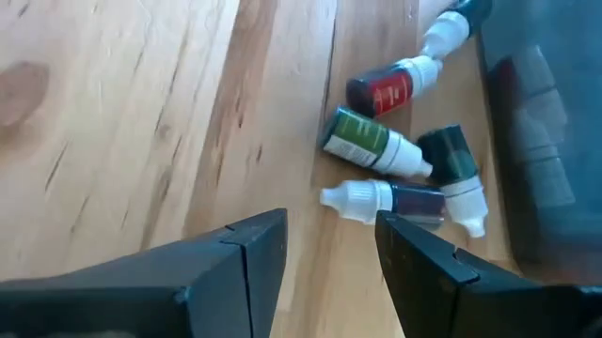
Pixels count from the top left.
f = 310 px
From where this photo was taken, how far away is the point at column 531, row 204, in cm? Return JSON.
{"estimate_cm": 13.5}
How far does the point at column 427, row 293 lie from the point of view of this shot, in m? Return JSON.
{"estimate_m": 0.070}
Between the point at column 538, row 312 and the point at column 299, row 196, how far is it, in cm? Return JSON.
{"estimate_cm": 8.9}
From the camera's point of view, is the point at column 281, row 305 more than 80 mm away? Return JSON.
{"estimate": true}
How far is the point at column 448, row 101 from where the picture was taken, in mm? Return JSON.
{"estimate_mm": 152}
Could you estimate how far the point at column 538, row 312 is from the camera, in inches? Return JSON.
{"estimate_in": 1.6}
